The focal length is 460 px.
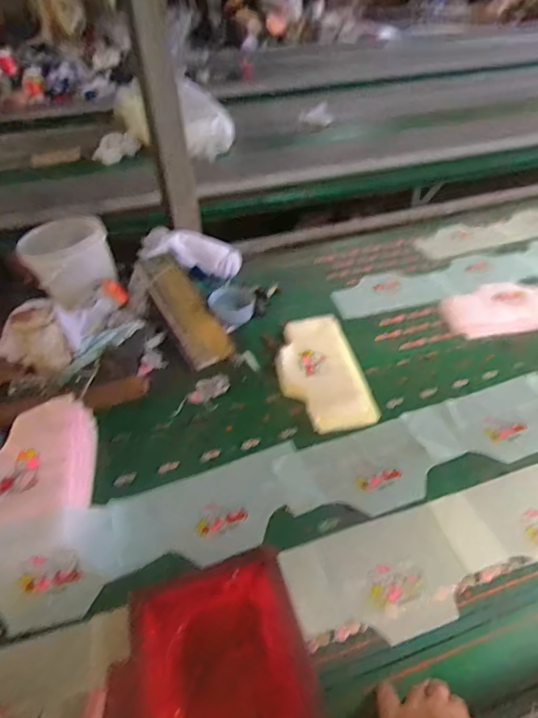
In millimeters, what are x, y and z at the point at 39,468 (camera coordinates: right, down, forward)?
(-382, 183, 789)

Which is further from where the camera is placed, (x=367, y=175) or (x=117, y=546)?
(x=367, y=175)

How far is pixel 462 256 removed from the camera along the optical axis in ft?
4.588

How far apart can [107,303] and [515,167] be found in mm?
2256

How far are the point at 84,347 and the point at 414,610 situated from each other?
2.823ft

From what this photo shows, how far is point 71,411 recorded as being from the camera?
0.876m

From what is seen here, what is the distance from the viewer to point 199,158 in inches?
87.36

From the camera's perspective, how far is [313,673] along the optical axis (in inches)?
22.26

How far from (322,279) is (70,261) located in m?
0.677

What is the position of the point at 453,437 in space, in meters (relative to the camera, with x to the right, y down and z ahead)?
(0.348, 0.146, 0.853)

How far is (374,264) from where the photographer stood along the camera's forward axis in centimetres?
139.7

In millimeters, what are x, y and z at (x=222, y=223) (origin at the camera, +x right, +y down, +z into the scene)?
(-187, -551, 1881)

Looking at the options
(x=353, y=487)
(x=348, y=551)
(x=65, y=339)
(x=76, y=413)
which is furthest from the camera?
(x=65, y=339)

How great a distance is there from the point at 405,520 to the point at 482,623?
0.566 ft

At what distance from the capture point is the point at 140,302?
119.1 centimetres

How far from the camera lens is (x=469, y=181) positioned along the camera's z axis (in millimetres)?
2336

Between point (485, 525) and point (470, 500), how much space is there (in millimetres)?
47

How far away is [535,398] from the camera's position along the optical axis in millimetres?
914

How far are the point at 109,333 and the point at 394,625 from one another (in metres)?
0.853

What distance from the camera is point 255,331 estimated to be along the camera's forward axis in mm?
1145

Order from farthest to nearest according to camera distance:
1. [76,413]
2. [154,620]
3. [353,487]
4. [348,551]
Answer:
[76,413], [353,487], [348,551], [154,620]

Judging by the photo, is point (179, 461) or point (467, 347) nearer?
point (179, 461)

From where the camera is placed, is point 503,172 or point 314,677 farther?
point 503,172
